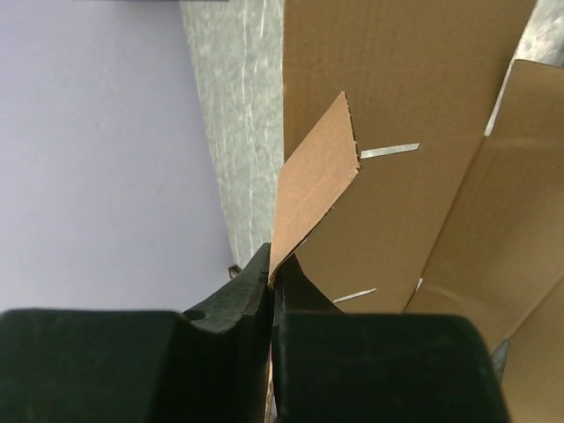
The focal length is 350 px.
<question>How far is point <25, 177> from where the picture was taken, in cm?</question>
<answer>57.6 centimetres</answer>
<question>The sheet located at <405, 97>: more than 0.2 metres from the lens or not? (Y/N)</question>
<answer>N</answer>
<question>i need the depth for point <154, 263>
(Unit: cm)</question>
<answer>69.5 centimetres</answer>
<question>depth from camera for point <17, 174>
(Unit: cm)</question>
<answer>57.0 centimetres</answer>
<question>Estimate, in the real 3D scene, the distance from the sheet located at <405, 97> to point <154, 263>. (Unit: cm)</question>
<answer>65.2 centimetres</answer>
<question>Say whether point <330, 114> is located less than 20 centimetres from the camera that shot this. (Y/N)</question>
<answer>Y</answer>
